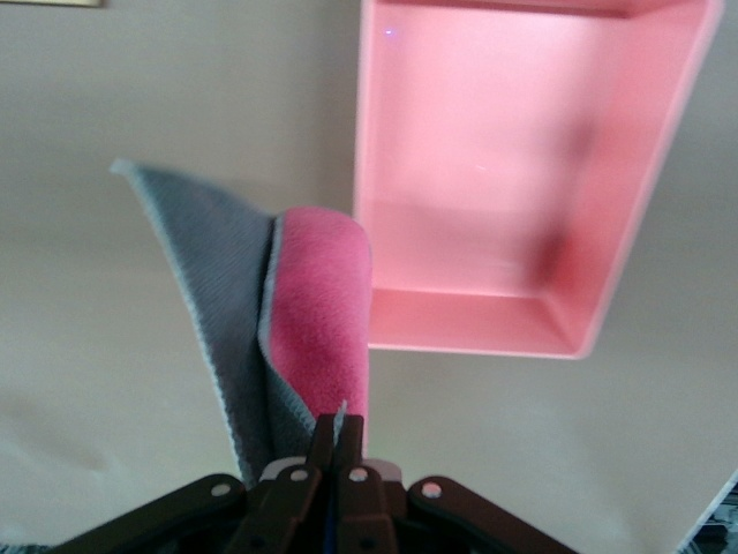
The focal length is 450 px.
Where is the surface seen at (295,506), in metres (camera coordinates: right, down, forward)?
(-0.018, 0.053, 0.103)

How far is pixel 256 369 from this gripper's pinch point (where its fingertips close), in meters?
0.048

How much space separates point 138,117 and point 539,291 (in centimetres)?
47.3

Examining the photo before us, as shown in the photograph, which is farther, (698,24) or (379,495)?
(698,24)

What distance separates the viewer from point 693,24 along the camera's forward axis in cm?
32.8

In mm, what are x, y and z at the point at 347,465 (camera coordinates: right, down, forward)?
(-7, 52, 124)

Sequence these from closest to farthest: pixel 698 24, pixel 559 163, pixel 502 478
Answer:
pixel 698 24
pixel 559 163
pixel 502 478

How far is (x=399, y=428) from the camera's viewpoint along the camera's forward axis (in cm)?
64.8

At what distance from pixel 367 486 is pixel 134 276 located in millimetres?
505

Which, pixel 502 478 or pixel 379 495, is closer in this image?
pixel 379 495

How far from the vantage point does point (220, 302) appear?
0.178m

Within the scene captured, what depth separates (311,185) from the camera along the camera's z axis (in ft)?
1.547

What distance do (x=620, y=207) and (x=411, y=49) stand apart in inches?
9.40

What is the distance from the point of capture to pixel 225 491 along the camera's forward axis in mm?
109

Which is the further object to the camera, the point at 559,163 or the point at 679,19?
the point at 559,163

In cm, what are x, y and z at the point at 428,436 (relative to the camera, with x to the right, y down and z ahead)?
(8.3, 23.2, 65.5)

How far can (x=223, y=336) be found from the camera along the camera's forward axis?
0.174m

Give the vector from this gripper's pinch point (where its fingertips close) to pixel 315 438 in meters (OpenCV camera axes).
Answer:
(-0.007, -0.010, -0.024)

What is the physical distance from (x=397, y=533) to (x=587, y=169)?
44.8cm

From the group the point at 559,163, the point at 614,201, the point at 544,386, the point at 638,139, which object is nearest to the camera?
the point at 638,139

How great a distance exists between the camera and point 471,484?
707 mm

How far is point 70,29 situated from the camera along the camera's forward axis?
0.402 meters

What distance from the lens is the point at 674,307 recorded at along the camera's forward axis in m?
0.537

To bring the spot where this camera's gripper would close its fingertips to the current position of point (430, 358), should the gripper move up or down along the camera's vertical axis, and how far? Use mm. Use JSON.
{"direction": "down", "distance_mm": 44}

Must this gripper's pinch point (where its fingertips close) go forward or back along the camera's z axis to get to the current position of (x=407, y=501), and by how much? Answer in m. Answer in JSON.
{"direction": "back", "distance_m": 0.052}

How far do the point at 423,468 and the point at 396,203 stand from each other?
43.1cm

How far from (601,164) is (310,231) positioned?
0.344m
